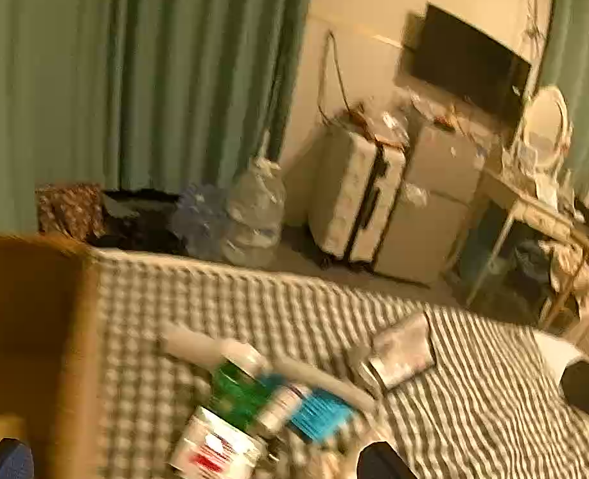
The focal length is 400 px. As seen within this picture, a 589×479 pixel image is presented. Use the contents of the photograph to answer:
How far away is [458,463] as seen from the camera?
0.348 metres

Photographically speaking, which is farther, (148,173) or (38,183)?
(148,173)

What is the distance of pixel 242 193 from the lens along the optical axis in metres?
1.501

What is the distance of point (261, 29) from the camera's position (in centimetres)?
168.0

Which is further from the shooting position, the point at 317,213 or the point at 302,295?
the point at 317,213

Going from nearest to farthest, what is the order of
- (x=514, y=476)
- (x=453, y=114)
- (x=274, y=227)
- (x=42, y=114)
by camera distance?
(x=514, y=476)
(x=42, y=114)
(x=274, y=227)
(x=453, y=114)

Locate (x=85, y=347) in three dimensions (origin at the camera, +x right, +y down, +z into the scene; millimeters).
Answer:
(-119, 60, 197)

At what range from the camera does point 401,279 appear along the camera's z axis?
6.163ft

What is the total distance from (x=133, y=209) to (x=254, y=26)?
40.94 inches

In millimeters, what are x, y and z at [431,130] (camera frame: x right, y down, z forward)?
(586, -470, 1557)

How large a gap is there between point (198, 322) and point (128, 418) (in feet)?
0.464

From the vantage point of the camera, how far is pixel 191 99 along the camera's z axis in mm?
1771

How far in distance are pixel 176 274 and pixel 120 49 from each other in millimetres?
1559

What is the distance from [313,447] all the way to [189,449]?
0.119 meters

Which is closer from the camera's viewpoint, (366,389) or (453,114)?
(366,389)

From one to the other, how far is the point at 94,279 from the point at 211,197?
1421 mm

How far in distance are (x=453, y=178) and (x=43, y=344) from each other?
1691 millimetres

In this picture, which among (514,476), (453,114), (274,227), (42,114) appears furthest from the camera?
(453,114)

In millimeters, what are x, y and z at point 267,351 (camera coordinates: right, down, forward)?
(-27, 118, 409)

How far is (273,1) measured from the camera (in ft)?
5.262

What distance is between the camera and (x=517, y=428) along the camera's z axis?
1.354 feet

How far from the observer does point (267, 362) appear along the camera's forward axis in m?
0.395

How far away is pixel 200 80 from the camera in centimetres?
173.8
